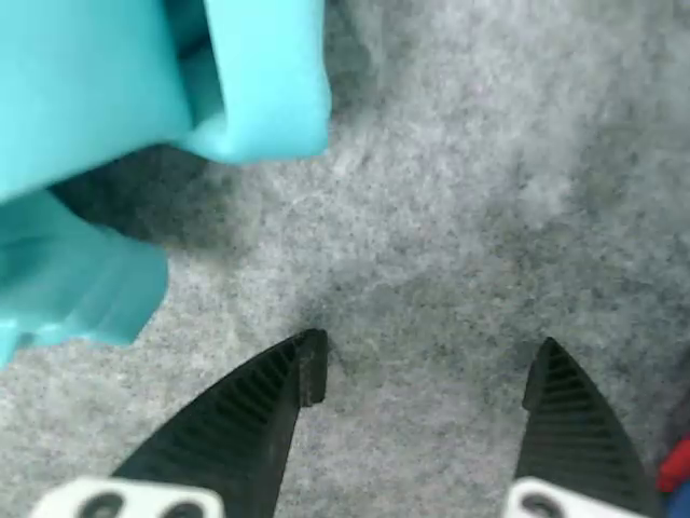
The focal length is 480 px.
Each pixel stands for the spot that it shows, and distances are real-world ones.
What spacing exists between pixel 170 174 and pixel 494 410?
9.7cm

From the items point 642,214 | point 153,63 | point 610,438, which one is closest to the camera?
point 153,63

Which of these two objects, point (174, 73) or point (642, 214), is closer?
point (174, 73)

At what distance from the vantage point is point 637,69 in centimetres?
10.3

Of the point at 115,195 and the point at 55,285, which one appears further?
the point at 115,195

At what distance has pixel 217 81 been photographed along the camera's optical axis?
75 mm

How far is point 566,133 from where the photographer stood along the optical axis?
0.347ft

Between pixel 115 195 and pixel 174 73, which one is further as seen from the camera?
pixel 115 195

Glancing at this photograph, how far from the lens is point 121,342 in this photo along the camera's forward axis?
8.7cm

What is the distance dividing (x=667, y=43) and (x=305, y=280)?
92mm

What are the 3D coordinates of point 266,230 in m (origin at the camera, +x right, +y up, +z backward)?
(-0.020, 0.007, -0.109)

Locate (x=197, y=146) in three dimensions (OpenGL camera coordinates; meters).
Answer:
(-0.024, 0.018, -0.076)

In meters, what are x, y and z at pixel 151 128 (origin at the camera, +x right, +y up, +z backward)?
(-0.027, 0.017, -0.065)

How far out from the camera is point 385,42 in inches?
3.88

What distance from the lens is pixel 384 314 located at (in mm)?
116

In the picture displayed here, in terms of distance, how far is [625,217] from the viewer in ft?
0.368

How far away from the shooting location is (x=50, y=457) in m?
0.123

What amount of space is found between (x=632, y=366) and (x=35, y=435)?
5.95 inches

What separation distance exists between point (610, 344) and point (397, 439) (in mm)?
59

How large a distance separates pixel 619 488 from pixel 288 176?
0.082m

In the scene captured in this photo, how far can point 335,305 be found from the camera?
115 mm

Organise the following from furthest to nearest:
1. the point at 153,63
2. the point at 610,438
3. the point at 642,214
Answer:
the point at 642,214 > the point at 610,438 > the point at 153,63
